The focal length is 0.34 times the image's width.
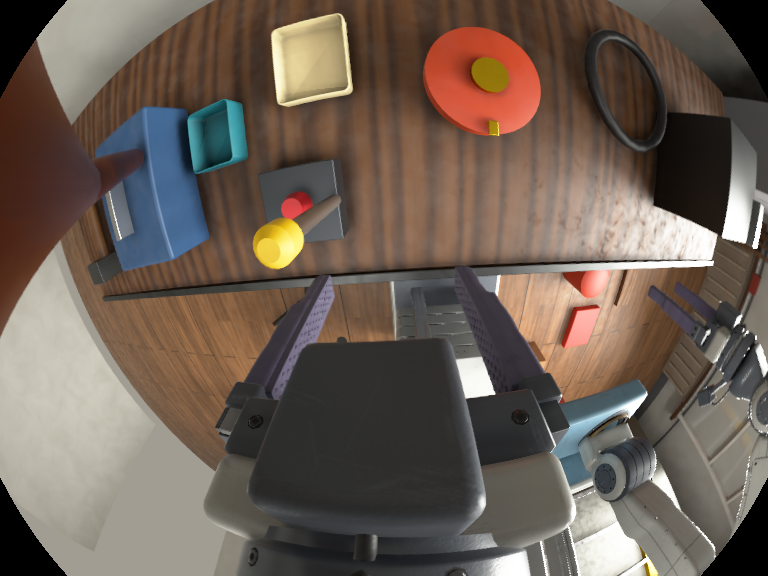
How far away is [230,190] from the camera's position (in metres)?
0.425

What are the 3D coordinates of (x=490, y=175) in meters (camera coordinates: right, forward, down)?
(0.188, 0.400, -0.199)

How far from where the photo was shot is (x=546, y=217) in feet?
1.399

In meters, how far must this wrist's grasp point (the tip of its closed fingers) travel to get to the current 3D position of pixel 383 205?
0.304

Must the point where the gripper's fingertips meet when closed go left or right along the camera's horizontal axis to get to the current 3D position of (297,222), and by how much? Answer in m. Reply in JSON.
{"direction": "left", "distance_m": 0.083}

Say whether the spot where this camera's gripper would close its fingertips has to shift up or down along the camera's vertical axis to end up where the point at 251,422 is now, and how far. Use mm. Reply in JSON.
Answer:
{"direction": "down", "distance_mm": 39}

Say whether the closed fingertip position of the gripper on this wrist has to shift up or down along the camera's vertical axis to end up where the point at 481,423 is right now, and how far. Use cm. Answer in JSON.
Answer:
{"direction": "down", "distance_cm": 3.6}

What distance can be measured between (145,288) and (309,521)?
2.916ft

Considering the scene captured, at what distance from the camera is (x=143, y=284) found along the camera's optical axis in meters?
0.541

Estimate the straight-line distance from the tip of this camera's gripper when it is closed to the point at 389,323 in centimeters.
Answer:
147.0

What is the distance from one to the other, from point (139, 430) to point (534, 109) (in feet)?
19.992

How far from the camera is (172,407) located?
256.2 cm

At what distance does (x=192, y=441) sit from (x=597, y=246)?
5.492 m

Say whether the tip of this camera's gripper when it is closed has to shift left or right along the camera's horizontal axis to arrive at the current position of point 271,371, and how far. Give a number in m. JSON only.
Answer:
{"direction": "left", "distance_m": 0.048}

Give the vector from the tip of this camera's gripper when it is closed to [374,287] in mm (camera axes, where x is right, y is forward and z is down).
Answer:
(-61, 1334, 1)

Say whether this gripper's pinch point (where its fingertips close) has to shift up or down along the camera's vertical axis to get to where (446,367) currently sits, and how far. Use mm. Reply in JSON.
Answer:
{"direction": "down", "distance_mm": 18}

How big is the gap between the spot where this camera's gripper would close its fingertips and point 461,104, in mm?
291

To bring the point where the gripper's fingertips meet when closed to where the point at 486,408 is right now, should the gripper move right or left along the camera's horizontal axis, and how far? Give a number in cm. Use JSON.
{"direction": "right", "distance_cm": 1.9}

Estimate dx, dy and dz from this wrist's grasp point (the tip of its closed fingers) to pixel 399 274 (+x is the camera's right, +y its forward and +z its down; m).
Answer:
(0.023, 0.315, -0.021)

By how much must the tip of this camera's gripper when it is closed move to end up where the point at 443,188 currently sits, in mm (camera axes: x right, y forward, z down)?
(97, 249, -169)
